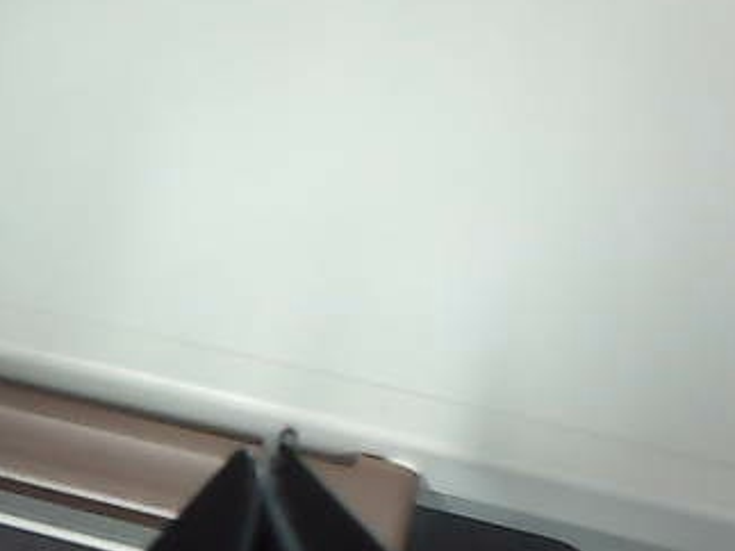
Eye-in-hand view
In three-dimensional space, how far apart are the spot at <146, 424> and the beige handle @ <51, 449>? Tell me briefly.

Somewhere around 2.4 centimetres.

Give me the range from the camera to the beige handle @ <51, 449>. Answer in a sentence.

Its depth is about 24.1 centimetres.

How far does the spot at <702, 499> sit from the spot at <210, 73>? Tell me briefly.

Somewhere around 16.5 centimetres.

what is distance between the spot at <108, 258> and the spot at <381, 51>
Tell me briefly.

Approximately 9.8 centimetres.

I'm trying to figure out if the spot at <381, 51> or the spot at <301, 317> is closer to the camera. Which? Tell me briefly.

the spot at <301, 317>

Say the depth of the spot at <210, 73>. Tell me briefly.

About 28.4 centimetres from the camera.

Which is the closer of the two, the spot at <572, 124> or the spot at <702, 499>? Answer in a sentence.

It's the spot at <702, 499>.

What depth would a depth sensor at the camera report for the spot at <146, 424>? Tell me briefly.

24.6 centimetres from the camera.

